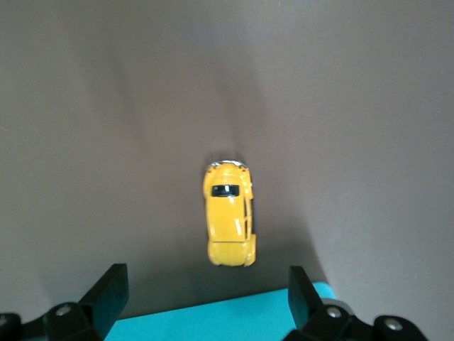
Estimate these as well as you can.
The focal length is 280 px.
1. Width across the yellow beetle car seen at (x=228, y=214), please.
1.7 in.
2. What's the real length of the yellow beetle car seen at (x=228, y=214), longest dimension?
4.1 in.
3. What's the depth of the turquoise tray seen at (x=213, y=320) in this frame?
10.7 in.
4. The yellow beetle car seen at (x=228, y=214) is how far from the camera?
9.8 in.
